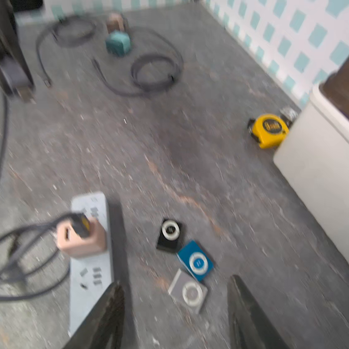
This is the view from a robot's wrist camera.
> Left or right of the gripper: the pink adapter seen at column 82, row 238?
Left, that's it.
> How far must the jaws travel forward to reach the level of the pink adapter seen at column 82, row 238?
Still 3.8 inches.
